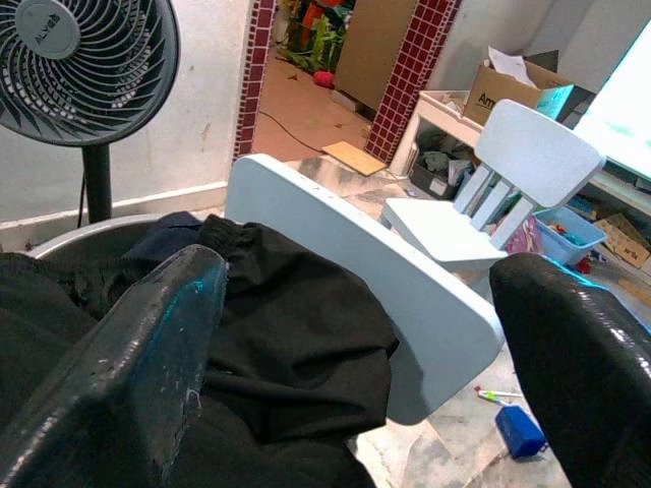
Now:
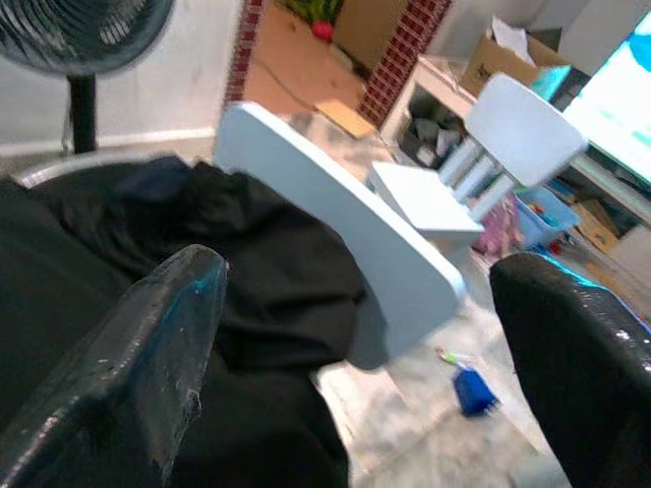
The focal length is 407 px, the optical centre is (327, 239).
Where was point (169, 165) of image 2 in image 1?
[180, 222]
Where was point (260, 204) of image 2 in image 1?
[277, 255]
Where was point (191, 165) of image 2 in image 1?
[203, 220]
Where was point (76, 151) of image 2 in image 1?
[91, 220]
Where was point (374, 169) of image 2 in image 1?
[388, 205]
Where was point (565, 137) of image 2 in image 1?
[579, 154]
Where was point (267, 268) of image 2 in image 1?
[289, 323]
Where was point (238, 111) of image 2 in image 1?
[245, 162]
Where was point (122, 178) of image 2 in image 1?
[134, 241]
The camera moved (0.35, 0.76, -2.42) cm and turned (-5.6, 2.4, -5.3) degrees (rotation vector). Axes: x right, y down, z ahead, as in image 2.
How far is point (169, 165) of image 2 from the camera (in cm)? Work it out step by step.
Same point in image 1: (180, 222)
Lens distortion: small
Corrected for the turn = (180, 222) rotated by (5.6, -2.4, 5.3) degrees = (163, 167)
Shift in x = 163 − 169 = -6 px, too small to triangulate
Depth ≈ 47.1 cm
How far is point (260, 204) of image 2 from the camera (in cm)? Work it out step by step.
Same point in image 1: (277, 255)
Lens distortion: small
Corrected for the turn = (277, 255) rotated by (5.6, -2.4, 5.3) degrees = (260, 210)
Shift in y = 210 − 204 = 6 px, too small to triangulate
Depth ≈ 43.8 cm
